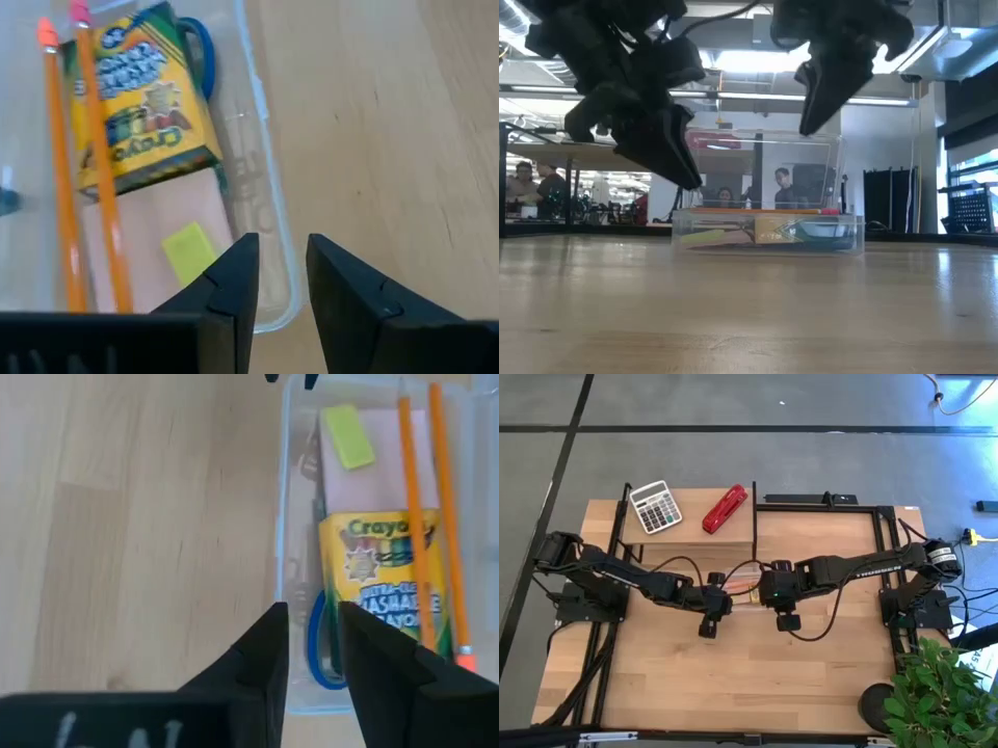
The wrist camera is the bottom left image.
Would the small yellow block at [346, 435] remain out ahead of the end effector after it moves 280 millimetres forward? Return a boolean.
Answer: false
Where's the blue scissors handle at [314, 649] relative to the claw, left or right?
Answer: right
What is the projected distance from the fingertips to the blue scissors handle at [314, 649] along the approach direction, in mm? No need to be exact.
Answer: 95 millimetres
left or right of the gripper, the small yellow block at [346, 435]?
Answer: right
